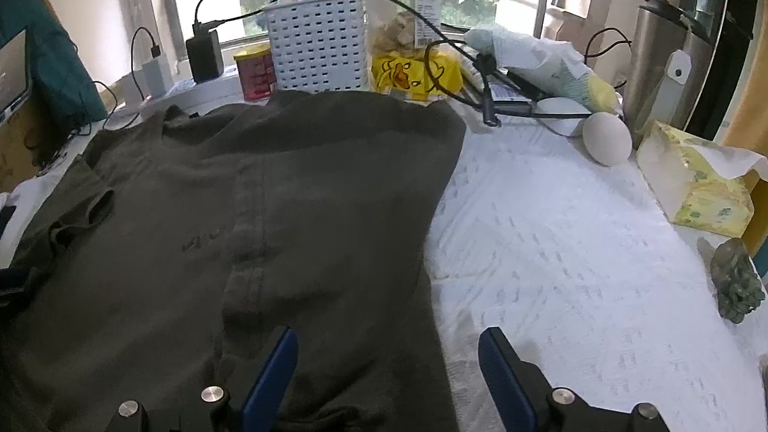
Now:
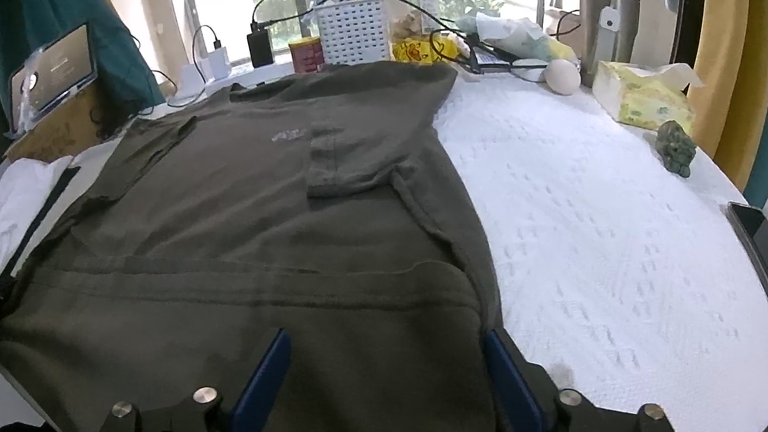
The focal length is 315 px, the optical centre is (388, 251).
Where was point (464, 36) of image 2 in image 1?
[472, 55]
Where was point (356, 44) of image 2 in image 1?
[320, 60]
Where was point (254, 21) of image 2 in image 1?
[198, 21]
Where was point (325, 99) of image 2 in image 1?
[264, 160]
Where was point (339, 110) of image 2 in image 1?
[279, 193]
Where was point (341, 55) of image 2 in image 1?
[298, 76]
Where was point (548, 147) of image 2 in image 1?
[595, 308]
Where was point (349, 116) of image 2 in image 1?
[290, 214]
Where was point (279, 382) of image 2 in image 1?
on the gripper
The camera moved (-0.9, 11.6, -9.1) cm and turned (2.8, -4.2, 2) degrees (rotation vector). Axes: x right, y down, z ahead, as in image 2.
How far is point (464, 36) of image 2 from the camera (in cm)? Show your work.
Match in image 1: (472, 55)
Lens distortion: too large to triangulate
Depth by eye ≈ 34.5 cm
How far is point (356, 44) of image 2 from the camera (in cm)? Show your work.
Match in image 1: (320, 60)
Lens distortion: too large to triangulate
Depth by eye ≈ 36.2 cm
